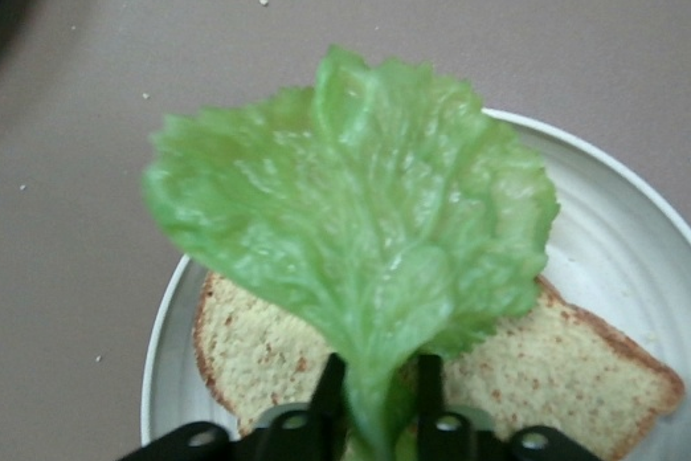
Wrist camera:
**Do you need to move left to be aligned with the plate near [626, 258]?**
No

**How much should the hand move up or down, in its own frame, to line up with the plate near [626, 258] in meters? Roughly is fine.**
I'd say 0.04 metres up.

**What is the separation between the fingertips and the green lettuce leaf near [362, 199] in meters? Roughly is fine.**
0.07 metres from the fingertips.

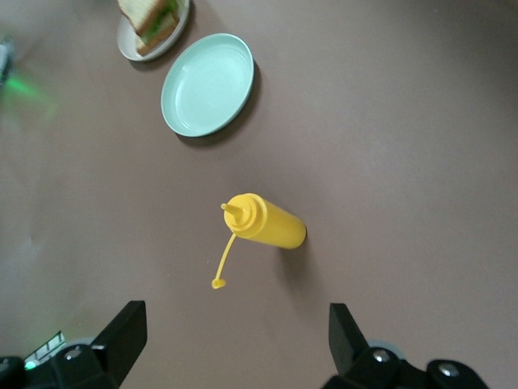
**How much should the hand move up or down, in its own frame, to line up with the yellow squeeze bottle in meters? Roughly is fine.**
I'd say 0.02 metres up.

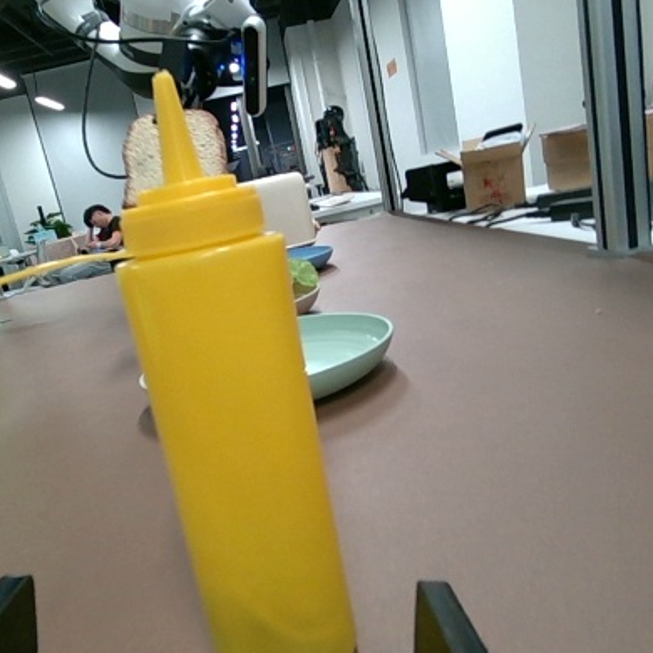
**How much should the hand move up or down, in its own frame, to line up with the mint-green plate near [330, 347] in meters? Roughly is fine.**
I'd say 0.02 metres up.

